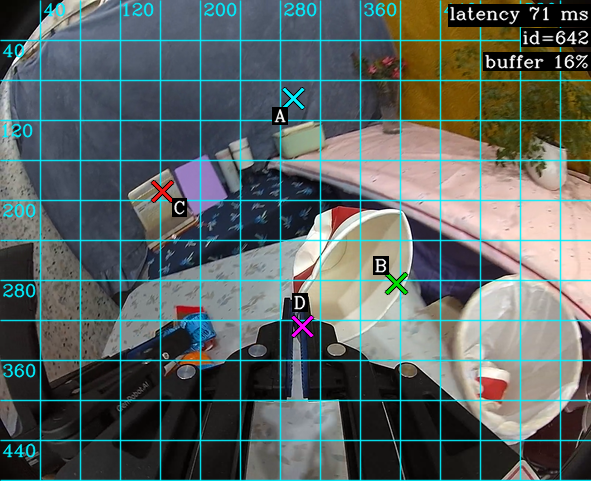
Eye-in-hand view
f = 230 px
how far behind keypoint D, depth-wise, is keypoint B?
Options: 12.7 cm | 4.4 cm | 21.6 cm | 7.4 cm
4.4 cm

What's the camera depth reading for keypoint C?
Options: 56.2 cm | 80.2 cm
80.2 cm

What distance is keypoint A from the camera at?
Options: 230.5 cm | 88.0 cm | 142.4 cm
88.0 cm

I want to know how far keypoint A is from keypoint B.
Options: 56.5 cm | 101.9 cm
101.9 cm

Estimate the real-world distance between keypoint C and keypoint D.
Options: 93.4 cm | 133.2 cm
93.4 cm

